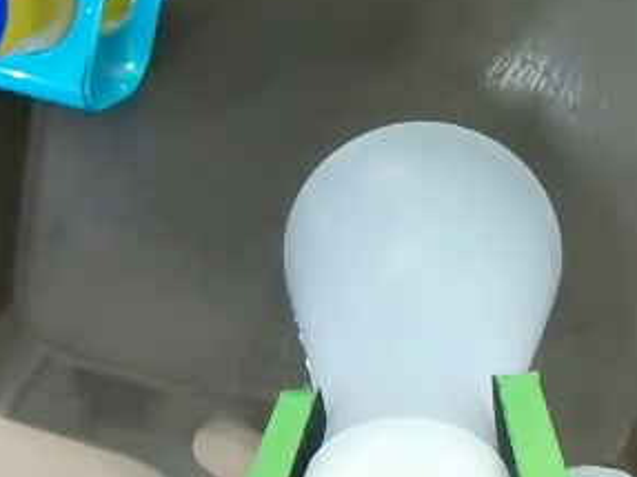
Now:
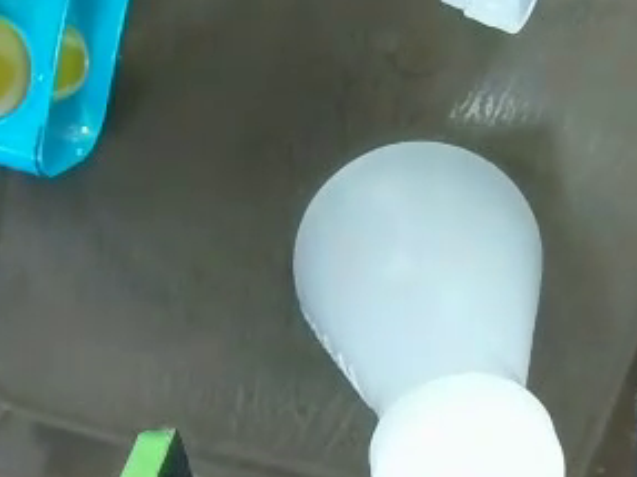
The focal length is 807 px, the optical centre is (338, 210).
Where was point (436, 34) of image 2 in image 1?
out of view
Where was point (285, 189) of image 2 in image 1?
[333, 128]
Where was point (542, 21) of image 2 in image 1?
out of view
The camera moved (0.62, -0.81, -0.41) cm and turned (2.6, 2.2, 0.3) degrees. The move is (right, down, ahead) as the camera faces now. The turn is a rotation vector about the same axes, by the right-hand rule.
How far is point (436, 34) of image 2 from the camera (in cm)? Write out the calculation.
Same point in image 1: out of view, so can't triangulate
Depth by eye ~ 26.3 cm
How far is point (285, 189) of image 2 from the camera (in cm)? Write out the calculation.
Same point in image 1: (333, 128)
Lens distortion: small
Without the rotation = (333, 128) rotated by (-2.6, -2.2, -0.3) degrees = (302, 165)
Disparity in y = 165 - 189 = -24 px
Pixels from centre = 165 - 210 = -45 px
Depth = (focal length * move down - pixels from centre * move ahead) / disparity = (807 * (-0.81) - (-45) * (-0.41)) / (-24) = (-653.67 - 18.45) / (-24) = -672.12 / (-24) = 28.0 cm
